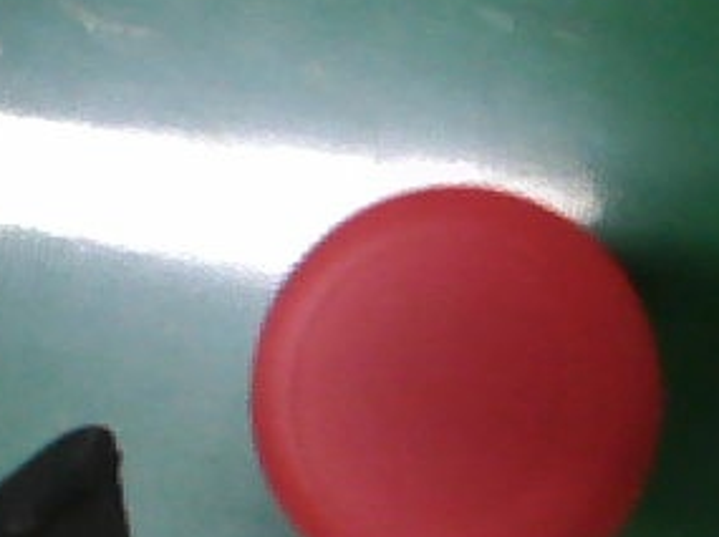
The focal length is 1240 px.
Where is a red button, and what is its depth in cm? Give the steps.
Pixel: (457, 379)
Edge pixels: (253, 399), (659, 399)
Size in the image = 659 - 253 = 406 px
Actual size ≈ 4.1 cm
Depth = focal length * actual size / size in the image = 1240 * 4.1 / 406 = 12.5 cm
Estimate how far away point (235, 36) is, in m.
0.192
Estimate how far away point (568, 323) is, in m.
0.122
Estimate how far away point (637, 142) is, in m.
0.188
